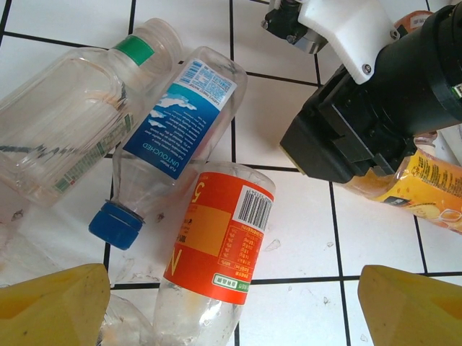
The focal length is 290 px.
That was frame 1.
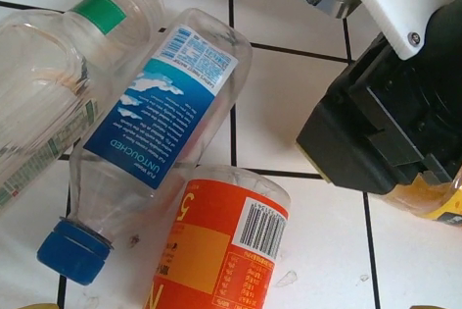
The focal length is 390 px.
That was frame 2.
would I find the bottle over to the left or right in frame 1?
left
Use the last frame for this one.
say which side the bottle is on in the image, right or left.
left
